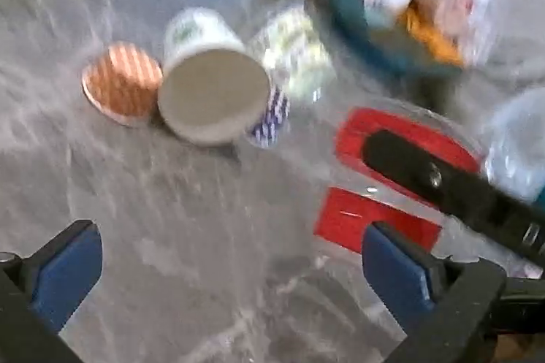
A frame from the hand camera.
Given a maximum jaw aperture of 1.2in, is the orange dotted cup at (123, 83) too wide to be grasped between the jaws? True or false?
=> True
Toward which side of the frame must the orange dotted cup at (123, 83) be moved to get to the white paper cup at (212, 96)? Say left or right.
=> Right
